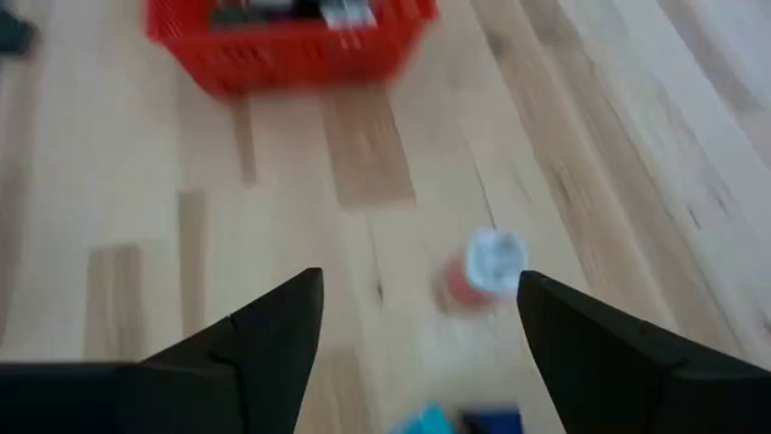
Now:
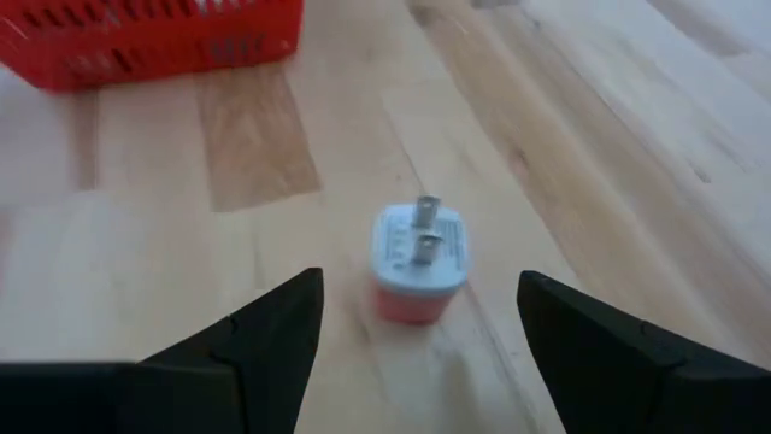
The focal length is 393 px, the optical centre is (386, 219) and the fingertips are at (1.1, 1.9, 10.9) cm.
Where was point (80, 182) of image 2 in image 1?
[243, 177]
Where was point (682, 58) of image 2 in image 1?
[705, 111]
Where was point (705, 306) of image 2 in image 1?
[673, 320]
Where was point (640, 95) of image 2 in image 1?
[663, 144]
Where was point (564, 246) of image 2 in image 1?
[585, 265]
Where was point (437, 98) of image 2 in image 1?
[504, 129]
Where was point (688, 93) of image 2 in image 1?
[702, 146]
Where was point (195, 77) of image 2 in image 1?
[319, 92]
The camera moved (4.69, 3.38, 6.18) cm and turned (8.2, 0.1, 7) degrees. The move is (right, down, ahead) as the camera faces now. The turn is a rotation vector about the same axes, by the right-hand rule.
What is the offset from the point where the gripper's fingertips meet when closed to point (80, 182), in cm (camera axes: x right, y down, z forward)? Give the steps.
Same point in image 1: (243, 177)
Lens distortion: small
With the camera's turn undone = (243, 177) rotated by (-8.2, -0.1, -7) degrees = (242, 251)
Shift in x = 242 - 80 = 162 px
Pixels from centre = 242 - 386 = -144 px
Depth = (focal length * move right - pixels from centre * move ahead) / shift = (393 * 4.69 - (-144) * 6.18) / 162 = (1843.17 - (-889.92)) / 162 = 2733.09 / 162 = 16.9 cm
Right of the camera ≈ -13.4 cm
Down from the camera ≈ -1.6 cm
From the fingertips = (right, down, depth) - fingertips = (-13.4, -1.6, 16.9) - (1.1, 1.9, 10.9) = (-14.5, -3.5, 6.0) cm
Between the fingers? no
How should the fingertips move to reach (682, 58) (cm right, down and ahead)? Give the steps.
Same point in image 1: (705, 111)
Lens distortion: small
With the camera's turn undone = (705, 111) rotated by (-8.2, -0.1, -7) degrees = (681, 133)
Shift in y = 133 - 58 = 75 px
Pixels from centre = 133 - 219 = -86 px
Depth = (focal length * move down - pixels from centre * move ahead) / shift = (393 * 3.38 - (-86) * 6.18) / 75 = (1328.34 - (-531.48)) / 75 = 1859.82 / 75 = 24.8 cm
Right of the camera ≈ 18.9 cm
Down from the camera ≈ -10.3 cm
From the fingertips = (right, down, depth) - fingertips = (18.9, -10.3, 24.8) - (1.1, 1.9, 10.9) = (17.8, -12.2, 13.9) cm
Between the fingers? no
